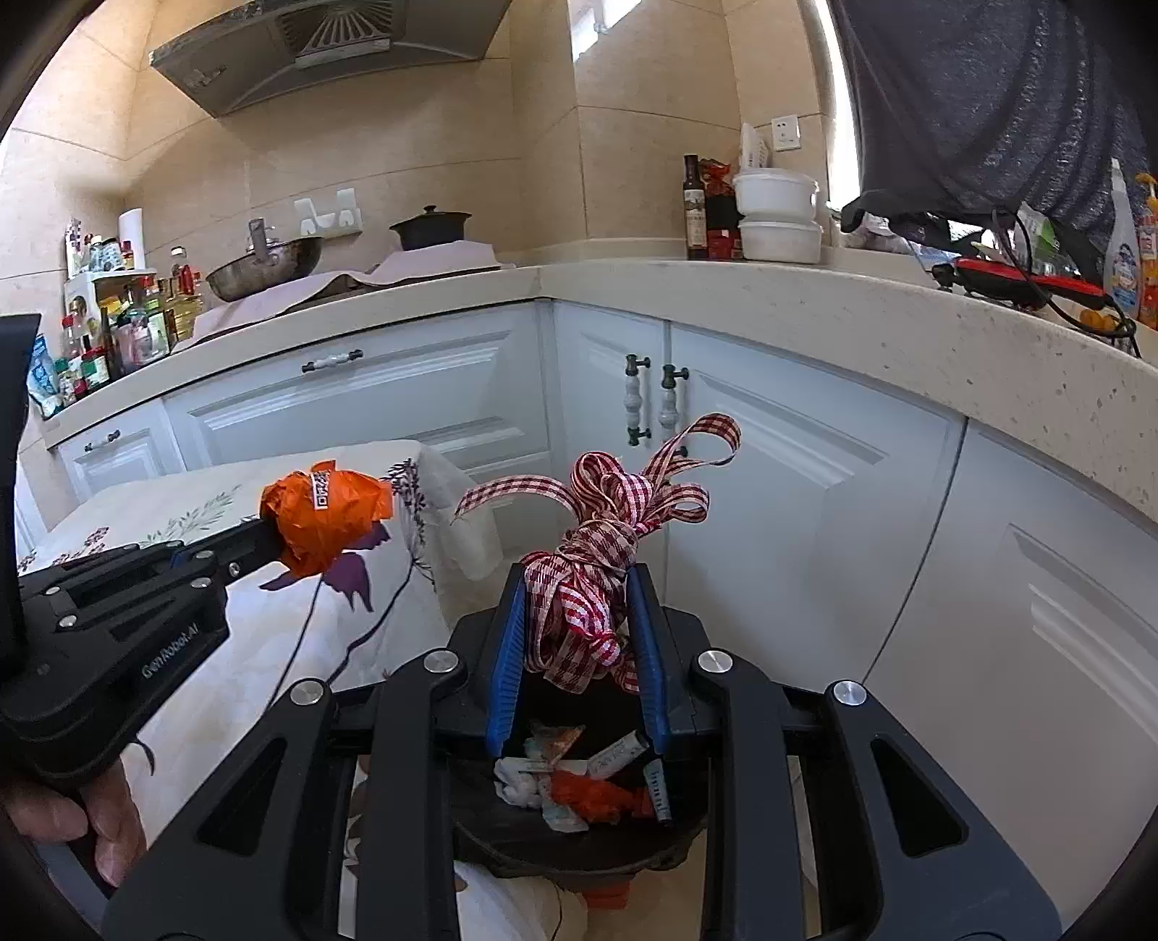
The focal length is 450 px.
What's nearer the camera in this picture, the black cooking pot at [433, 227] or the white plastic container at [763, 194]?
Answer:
The white plastic container
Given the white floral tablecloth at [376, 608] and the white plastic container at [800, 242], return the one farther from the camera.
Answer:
The white plastic container
